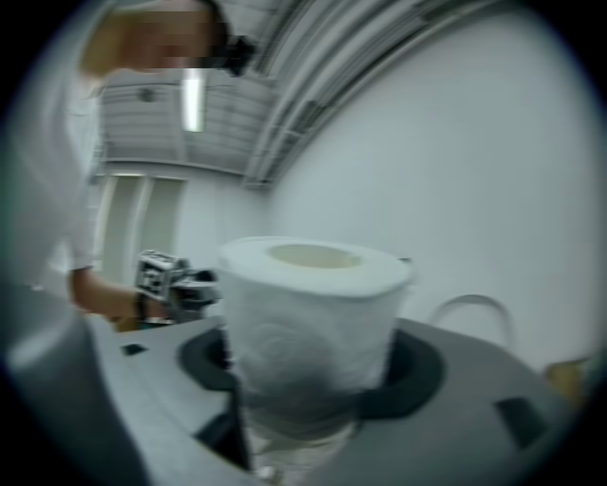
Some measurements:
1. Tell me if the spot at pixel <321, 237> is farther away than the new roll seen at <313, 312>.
Yes.
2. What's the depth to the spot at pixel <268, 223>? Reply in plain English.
About 2.78 m.
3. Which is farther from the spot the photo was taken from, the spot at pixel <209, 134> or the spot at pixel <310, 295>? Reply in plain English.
the spot at pixel <209, 134>
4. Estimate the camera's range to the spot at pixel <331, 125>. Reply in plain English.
It's about 1.25 m away.
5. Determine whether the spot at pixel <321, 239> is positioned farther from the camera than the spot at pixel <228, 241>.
No.
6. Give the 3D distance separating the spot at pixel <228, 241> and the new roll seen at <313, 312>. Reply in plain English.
That's roughly 2.72 m.
